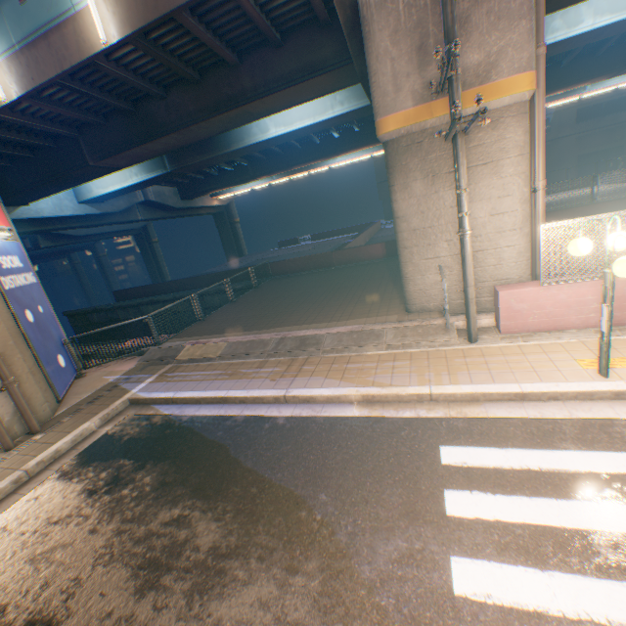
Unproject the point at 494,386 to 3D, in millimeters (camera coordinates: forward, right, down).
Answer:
(5234, 3034, 1235)

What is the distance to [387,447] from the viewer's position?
475cm

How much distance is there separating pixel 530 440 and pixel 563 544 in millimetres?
1446

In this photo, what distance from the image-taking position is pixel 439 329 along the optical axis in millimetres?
7410

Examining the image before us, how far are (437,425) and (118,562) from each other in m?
4.71

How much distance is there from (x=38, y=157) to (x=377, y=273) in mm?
17928

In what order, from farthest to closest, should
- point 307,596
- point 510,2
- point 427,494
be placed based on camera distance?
point 510,2
point 427,494
point 307,596

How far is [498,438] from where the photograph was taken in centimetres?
446

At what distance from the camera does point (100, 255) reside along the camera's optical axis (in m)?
60.5

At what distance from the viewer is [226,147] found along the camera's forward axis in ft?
60.0

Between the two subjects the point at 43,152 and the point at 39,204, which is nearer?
the point at 43,152

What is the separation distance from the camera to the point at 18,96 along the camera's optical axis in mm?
10891

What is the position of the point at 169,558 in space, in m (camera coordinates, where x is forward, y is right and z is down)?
(3.82, -1.75, 2.99)

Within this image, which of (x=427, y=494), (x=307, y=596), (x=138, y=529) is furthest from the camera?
(x=138, y=529)

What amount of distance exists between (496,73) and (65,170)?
61.3 ft

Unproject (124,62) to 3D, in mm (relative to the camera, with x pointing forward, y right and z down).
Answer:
(10656, -6410, -8542)

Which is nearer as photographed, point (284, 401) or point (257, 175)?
point (284, 401)

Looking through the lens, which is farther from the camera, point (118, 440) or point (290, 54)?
point (290, 54)

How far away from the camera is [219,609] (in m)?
3.17

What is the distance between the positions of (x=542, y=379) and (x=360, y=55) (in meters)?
9.54

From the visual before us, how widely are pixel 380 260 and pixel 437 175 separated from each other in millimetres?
9863

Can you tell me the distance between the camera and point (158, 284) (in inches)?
901

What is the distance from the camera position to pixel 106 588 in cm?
364
